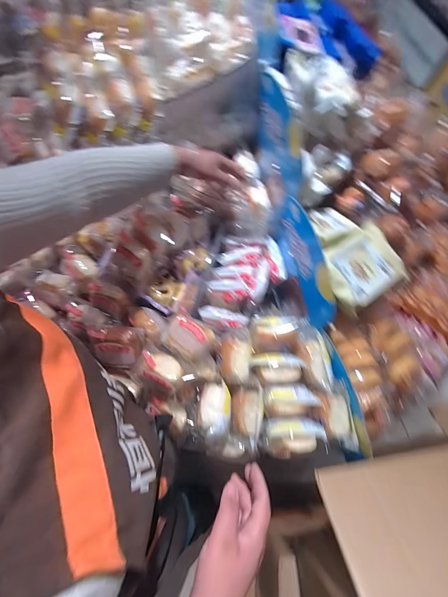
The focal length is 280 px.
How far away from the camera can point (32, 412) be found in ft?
0.746

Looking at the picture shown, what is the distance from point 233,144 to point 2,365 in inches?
27.31

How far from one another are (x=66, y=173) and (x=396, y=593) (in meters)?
0.667

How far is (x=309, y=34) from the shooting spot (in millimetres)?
634

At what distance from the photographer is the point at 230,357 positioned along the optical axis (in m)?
0.537

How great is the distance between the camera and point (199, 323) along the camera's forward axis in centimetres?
55.8

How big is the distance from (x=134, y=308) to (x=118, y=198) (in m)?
0.235

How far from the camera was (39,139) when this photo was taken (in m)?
0.672

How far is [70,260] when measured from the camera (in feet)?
2.031

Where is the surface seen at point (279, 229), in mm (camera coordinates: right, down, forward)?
(135, -169, 682)

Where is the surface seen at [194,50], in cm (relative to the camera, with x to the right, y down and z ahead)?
(-6.4, -53.1, 59.7)

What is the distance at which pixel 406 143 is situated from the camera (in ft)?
2.099

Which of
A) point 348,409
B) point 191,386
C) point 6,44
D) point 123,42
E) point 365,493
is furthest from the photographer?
point 6,44

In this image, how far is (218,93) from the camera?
1.953ft

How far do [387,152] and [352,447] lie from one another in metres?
0.593

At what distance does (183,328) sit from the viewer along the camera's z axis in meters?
0.540

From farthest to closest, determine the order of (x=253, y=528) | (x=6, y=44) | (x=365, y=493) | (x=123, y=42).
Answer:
(x=6, y=44), (x=123, y=42), (x=365, y=493), (x=253, y=528)

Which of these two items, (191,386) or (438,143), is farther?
(438,143)

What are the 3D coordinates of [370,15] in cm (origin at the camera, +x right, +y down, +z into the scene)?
(56.2, -108.7, 106.9)

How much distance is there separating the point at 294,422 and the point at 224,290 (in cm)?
30.4

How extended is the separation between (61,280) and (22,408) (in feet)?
1.502

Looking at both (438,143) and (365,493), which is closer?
(365,493)

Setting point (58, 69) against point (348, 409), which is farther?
point (58, 69)
